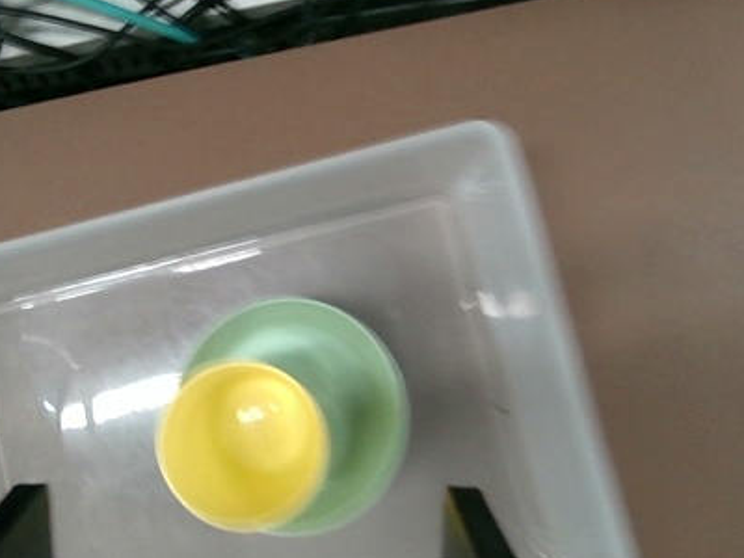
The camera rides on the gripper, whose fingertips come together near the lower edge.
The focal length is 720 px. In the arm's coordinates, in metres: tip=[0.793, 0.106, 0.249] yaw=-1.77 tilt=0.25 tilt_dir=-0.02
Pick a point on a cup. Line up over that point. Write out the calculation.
Cup: at (240, 452)
Spot straight below the gripper: (285, 462)
Error right in the picture ≈ -0.020 m
Error up in the picture ≈ 0.004 m
Picture right, in the arm's axes = (cos(yaw), sin(yaw)) = (cos(-1.77), sin(-1.77)) = (-0.198, -0.980)
Picture up, in the arm's axes = (-sin(yaw), cos(yaw)) = (0.980, -0.198)
Move = error right × picture right + error up × picture up = -0.020 × (-0.198, -0.980) + 0.004 × (0.980, -0.198) = (0.008, 0.019) m
Goal = tip + move = (0.793, 0.106) + (0.008, 0.019) = (0.801, 0.125) m
Distance to move = √(0.008² + 0.019²) = 0.021 m
Lined up to begin with (within 0.02 m)? 0.021 ≥ 0.02, so no
